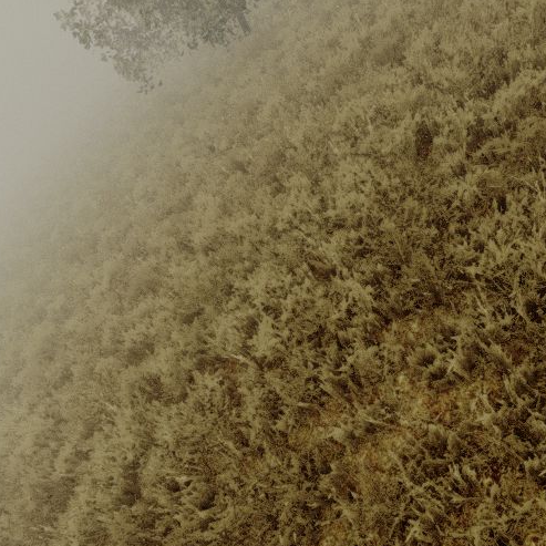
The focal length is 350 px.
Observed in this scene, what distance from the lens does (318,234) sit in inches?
166

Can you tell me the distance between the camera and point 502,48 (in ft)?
15.9

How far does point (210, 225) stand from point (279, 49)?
700 centimetres

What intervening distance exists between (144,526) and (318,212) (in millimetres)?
4348

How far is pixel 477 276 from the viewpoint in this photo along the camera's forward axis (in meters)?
3.27

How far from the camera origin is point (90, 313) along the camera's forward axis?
712cm

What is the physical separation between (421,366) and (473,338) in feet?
1.68

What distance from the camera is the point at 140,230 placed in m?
8.19

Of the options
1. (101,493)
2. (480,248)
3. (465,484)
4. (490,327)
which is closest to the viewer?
(465,484)

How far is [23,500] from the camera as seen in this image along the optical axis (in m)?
4.51

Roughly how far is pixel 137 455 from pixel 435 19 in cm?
805

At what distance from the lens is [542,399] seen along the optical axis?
252 cm

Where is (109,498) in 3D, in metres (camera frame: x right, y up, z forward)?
(-1.75, -2.41, 3.73)

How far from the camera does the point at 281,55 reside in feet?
33.7

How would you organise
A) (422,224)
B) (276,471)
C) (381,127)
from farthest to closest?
(381,127), (422,224), (276,471)

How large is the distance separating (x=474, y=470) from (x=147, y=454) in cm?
348

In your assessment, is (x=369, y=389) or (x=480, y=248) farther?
(x=480, y=248)

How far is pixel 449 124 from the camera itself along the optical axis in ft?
15.1

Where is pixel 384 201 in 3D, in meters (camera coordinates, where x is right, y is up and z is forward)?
(1.31, 0.84, 4.17)

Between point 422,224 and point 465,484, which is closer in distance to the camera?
point 465,484

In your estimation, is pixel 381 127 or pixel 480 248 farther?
pixel 381 127

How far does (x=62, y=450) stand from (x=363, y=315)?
15.3 ft
